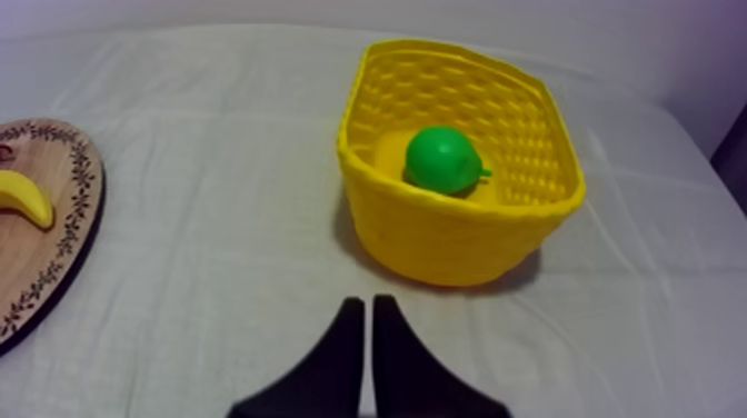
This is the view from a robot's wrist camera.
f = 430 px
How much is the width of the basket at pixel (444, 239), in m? 0.166 m
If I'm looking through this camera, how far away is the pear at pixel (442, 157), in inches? 13.9 in
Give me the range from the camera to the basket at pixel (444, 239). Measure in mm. 274 mm
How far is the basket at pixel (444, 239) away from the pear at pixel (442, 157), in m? 0.101 m
